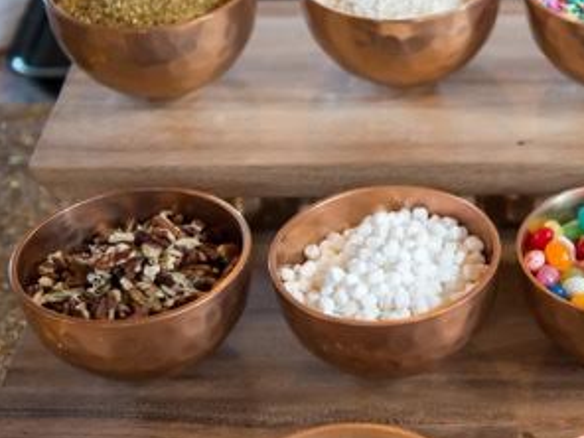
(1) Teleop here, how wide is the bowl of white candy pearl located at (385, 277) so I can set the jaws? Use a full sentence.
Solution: In reality, the bowl of white candy pearl located at (385, 277) is 0.114 m wide.
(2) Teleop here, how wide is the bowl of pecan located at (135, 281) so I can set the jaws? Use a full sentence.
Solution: In reality, the bowl of pecan located at (135, 281) is 0.118 m wide.
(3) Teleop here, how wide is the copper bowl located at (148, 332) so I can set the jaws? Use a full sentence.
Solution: In reality, the copper bowl located at (148, 332) is 0.116 m wide.
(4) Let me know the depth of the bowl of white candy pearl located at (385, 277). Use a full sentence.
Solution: Looking through the camera, the bowl of white candy pearl located at (385, 277) is about 0.998 m away.
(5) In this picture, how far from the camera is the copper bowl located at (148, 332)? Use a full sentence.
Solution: Looking through the camera, the copper bowl located at (148, 332) is about 0.975 m away.
